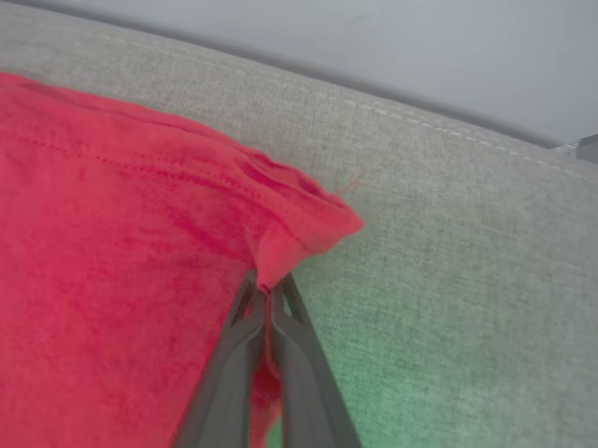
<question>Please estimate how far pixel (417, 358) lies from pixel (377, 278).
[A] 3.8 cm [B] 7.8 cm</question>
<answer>A</answer>
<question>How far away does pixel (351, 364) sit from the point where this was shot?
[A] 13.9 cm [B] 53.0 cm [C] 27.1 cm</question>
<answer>A</answer>
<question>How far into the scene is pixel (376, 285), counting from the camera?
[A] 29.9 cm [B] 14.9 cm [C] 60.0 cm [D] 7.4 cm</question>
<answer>B</answer>
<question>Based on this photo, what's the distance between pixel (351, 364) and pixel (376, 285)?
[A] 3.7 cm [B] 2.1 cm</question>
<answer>A</answer>
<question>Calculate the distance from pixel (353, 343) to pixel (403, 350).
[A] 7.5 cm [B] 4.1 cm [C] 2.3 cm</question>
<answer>C</answer>
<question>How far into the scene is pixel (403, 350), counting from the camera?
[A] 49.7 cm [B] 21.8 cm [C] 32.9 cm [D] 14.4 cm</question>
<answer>D</answer>
